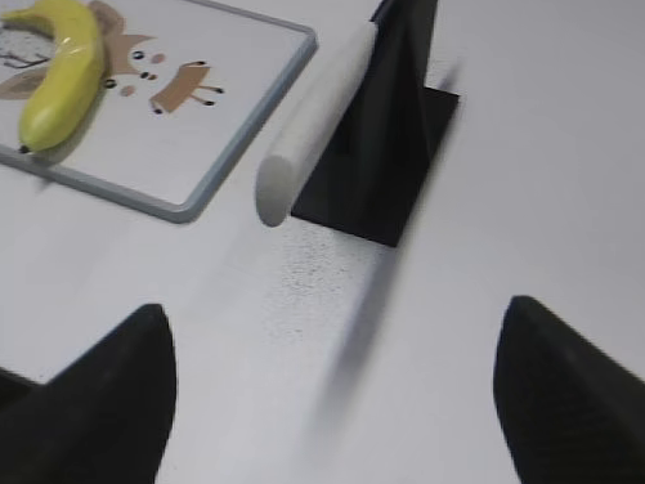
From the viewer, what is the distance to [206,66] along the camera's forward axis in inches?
20.02

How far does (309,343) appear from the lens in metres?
0.370

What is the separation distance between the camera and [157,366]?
10.9 cm

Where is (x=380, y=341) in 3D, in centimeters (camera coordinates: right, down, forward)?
(3.4, 5.8, 36.8)

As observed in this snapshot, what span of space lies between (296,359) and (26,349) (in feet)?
0.510

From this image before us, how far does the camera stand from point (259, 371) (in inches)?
14.21

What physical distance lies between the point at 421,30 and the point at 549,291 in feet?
0.606

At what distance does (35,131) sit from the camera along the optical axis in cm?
42.9

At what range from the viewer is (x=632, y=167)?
437mm

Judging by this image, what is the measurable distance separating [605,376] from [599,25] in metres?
0.527

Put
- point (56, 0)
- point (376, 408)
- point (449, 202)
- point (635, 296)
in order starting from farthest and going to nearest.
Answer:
1. point (56, 0)
2. point (449, 202)
3. point (635, 296)
4. point (376, 408)

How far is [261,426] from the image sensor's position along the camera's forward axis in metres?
0.343

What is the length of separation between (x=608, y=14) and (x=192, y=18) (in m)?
0.361

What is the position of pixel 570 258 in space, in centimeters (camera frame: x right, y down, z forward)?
(15.7, 1.0, 39.6)

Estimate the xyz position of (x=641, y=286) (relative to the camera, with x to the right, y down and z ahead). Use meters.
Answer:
(0.195, 0.027, 0.382)

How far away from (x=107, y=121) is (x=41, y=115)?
0.162 feet

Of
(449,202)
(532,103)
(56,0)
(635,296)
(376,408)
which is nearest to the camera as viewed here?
(376,408)

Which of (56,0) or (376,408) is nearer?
(376,408)

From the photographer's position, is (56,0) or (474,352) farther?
(56,0)

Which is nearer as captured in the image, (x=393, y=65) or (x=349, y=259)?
(x=393, y=65)

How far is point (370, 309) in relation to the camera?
0.381 meters

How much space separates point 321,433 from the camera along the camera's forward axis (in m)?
0.339

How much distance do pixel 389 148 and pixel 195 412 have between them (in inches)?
8.09
